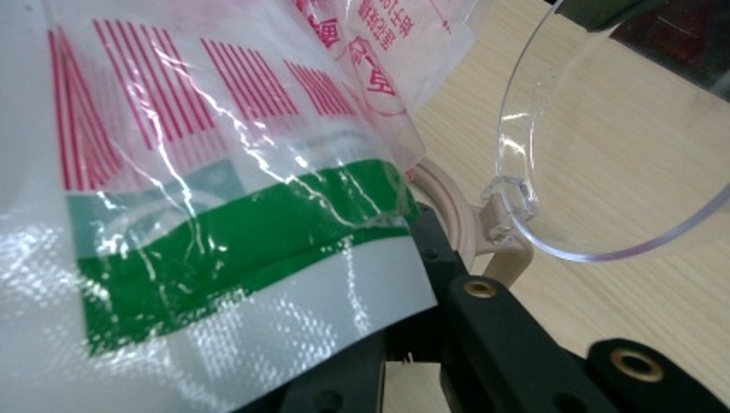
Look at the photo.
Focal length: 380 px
From where the picture was taken, pixel x=269, y=166 is about 6.4 centimeters away.
Comparing how far pixel x=486, y=114 and pixel x=527, y=116 are from the camera, the farther is pixel x=486, y=114.
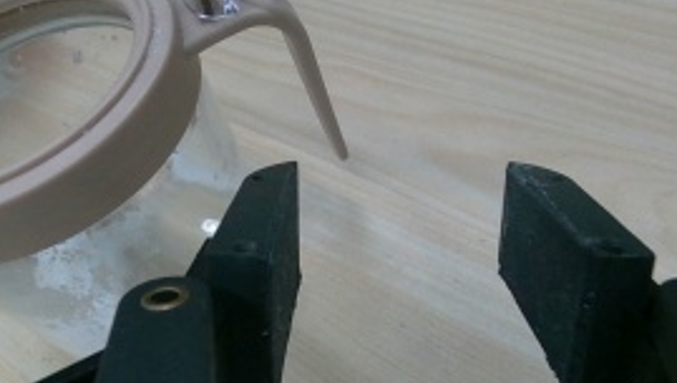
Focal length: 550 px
From where the picture was taken, pixel x=653, y=313 is about 6.9 centimeters away.
Comparing how far pixel x=559, y=296 and pixel x=627, y=142 are from the camera, the farther is pixel x=627, y=142.
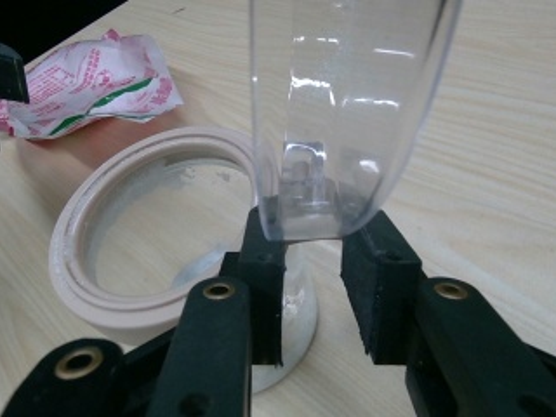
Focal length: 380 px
From where the picture was taken, pixel x=35, y=256 is about 25.3 centimeters away.
Comparing how far pixel x=52, y=336 and pixel x=471, y=28 are from the camera, the farther is pixel x=471, y=28.
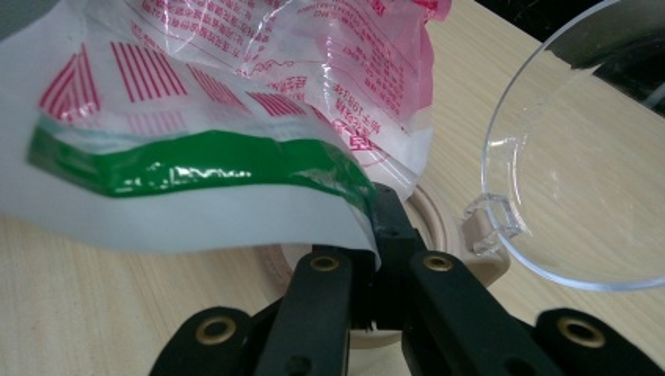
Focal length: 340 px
From where the picture was taken, pixel x=149, y=353 is about 17.3 centimeters away.
Comparing how far pixel x=441, y=25 and pixel x=174, y=293 are from the camera, the farther is pixel x=441, y=25.
